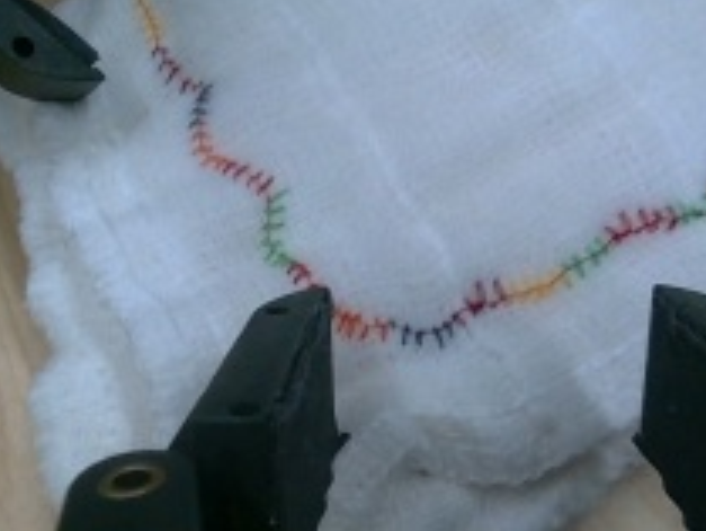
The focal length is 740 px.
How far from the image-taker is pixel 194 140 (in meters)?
0.133

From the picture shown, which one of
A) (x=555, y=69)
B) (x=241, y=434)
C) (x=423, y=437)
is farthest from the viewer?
(x=555, y=69)

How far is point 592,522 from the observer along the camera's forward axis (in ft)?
0.392

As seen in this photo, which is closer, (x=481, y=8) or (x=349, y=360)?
(x=349, y=360)

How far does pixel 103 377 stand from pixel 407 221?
0.054 m

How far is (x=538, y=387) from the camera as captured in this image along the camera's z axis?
113mm

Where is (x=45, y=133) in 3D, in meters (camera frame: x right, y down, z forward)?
(-0.055, -0.024, 0.139)

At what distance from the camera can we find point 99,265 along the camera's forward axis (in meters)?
0.123

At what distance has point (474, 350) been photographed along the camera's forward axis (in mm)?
115

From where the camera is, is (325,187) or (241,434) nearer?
(241,434)

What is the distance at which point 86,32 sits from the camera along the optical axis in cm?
14.5

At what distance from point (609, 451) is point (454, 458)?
26 millimetres

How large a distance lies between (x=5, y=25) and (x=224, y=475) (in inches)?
3.67

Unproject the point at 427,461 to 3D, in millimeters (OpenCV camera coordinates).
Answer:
(11, 30, 109)

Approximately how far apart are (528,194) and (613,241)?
1.6cm

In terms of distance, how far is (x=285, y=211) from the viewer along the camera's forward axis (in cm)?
12.5

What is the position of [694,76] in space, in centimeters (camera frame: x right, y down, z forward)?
(6.3, -3.5, 13.1)

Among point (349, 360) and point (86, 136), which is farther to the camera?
point (86, 136)

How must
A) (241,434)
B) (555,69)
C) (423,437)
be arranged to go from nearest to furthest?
(241,434), (423,437), (555,69)

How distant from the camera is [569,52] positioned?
13.2 cm

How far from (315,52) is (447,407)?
7.0 centimetres

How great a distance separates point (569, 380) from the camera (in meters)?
0.113
